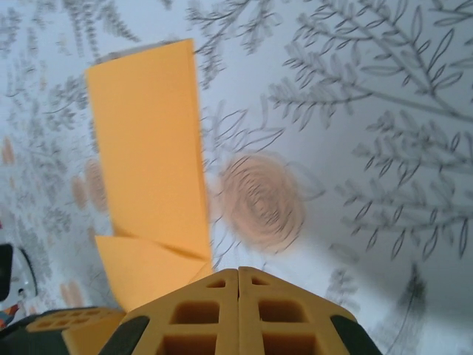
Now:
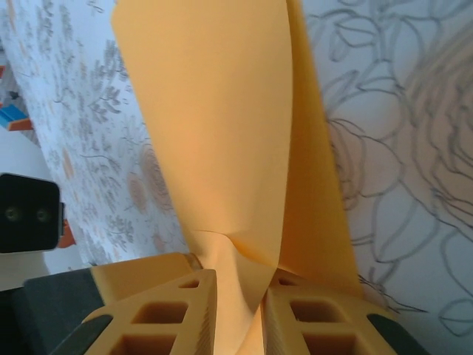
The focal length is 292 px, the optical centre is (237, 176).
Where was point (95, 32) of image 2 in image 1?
[60, 65]
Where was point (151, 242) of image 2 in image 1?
[86, 234]
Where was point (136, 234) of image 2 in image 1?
[73, 226]
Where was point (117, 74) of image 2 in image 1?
[74, 102]
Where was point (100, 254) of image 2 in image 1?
[31, 239]
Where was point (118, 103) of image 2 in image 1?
[72, 122]
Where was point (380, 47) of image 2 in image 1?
[216, 154]
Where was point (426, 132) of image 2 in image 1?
[230, 196]
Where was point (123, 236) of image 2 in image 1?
[60, 226]
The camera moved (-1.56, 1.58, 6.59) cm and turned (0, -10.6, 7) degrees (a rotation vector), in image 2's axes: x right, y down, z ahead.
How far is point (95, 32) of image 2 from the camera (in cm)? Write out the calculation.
Same point in image 1: (60, 65)
Lens distortion: small
Corrected for the turn = (60, 65) rotated by (0, 10.6, -7) degrees = (116, 92)
Disparity in y = 92 - 32 = 60 px
Pixels from centre = 92 - 176 = -84 px
Depth = (focal length · move down - pixels from centre · move ahead) / disparity = (292 · 1.58 - (-84) · 6.59) / 60 = (461.36 - (-553.56)) / 60 = 1014.92 / 60 = 16.9 cm
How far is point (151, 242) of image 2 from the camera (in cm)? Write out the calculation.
Same point in image 1: (86, 234)
Lens distortion: small
Corrected for the turn = (86, 234) rotated by (0, 10.6, -7) degrees = (156, 243)
Disparity in x = 156 - 151 = 5 px, too small to triangulate
Estimated depth ≈ 20.3 cm
